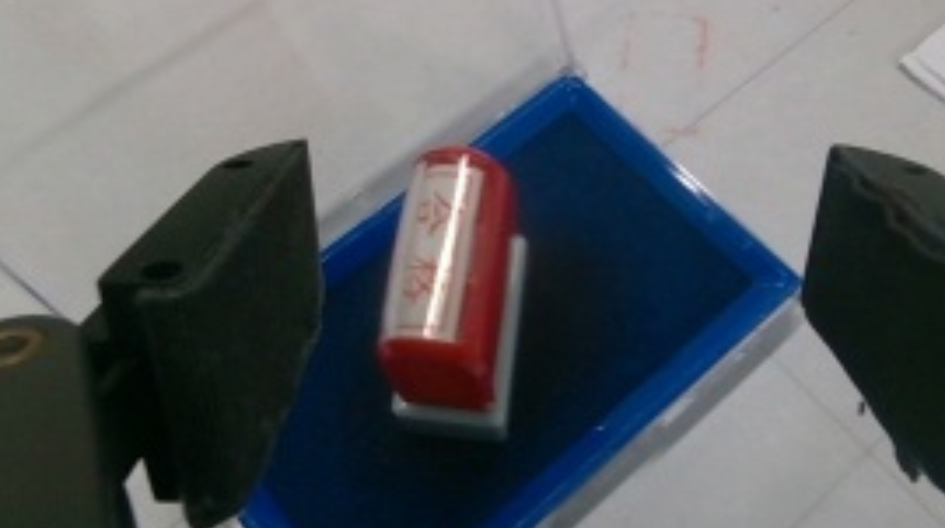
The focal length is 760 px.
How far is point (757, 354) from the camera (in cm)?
19.0
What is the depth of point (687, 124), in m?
0.217
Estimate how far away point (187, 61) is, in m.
0.198
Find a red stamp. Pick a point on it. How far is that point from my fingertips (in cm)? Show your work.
Where the fingertips would meet: pixel (548, 233), depth ≈ 10.8 cm
Red stamp: pixel (449, 281), depth ≈ 14.6 cm
Ahead = object depth - fingertip depth = 14.6 - 10.8 = 3.8 cm
Right of the fingertips ≈ -1.7 cm
Down from the fingertips ≈ 0.8 cm
Straight-line distance = sqrt(ahead^2 + right^2 + down^2) = sqrt(3.8^2 + (-1.7)^2 + 0.8^2) = 4.2 cm
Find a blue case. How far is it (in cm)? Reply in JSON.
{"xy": [691, 187], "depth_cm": 19.1}
